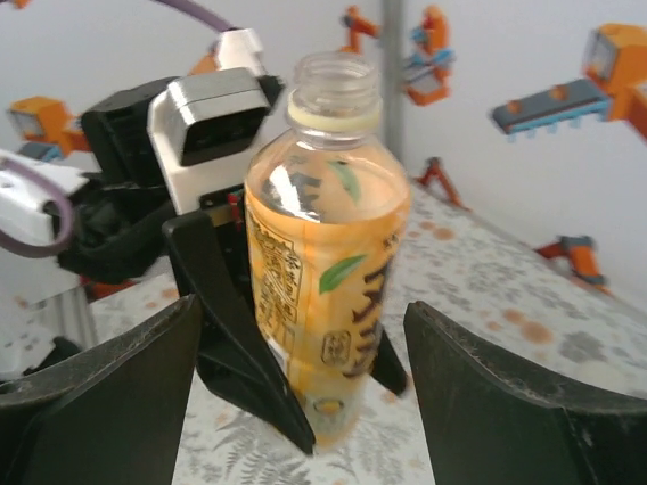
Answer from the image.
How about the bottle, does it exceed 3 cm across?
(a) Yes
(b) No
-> (a) Yes
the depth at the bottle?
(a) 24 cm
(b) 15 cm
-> (b) 15 cm
